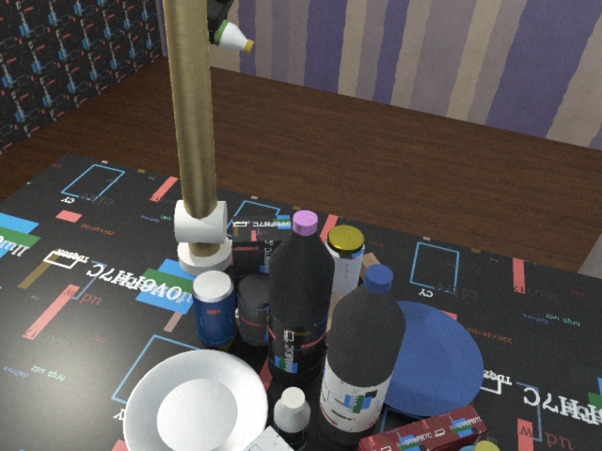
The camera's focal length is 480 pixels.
What's the depth of the bottle at (299, 303) in this frame? I need it in metres. Digits only.
0.629
Can you tell how far pixel (550, 423) is from the camera? I need it in metres. Digits only.
0.738
Please compute the straight-line distance between the jar at (345, 256) and pixel (371, 236). I need it in metres. Digits only.
0.236
Is pixel (384, 197) nearer the camera than the jar at (345, 256), or is it the reverse?
jar at (345, 256)
depth of the can at (254, 308)
I need it in metres. Digits only.
0.747
